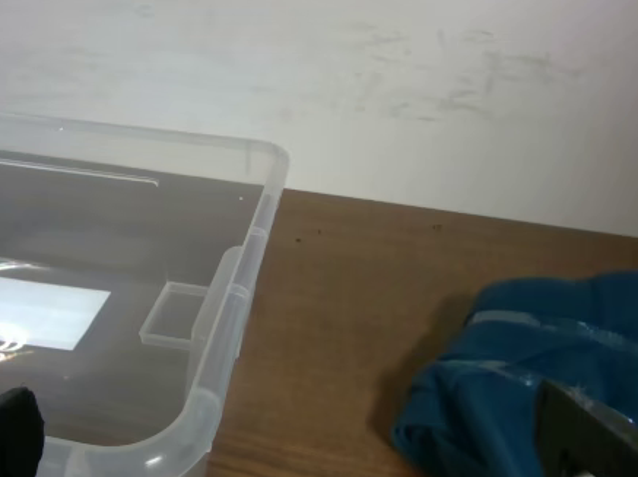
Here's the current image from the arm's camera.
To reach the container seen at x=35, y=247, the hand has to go left.
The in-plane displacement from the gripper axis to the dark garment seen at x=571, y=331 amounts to 195 mm to the right and 109 mm down.
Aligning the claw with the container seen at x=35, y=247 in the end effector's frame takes 209 mm to the left and 109 mm down.
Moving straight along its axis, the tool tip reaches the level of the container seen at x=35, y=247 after 307 mm.
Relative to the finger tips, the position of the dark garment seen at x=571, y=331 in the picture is higher.
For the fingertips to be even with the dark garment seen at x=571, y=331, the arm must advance 182 mm.
